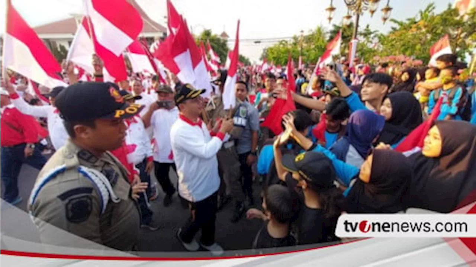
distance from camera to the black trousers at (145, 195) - 3.56 m
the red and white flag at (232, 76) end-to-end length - 0.96 m
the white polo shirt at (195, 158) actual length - 0.74 m
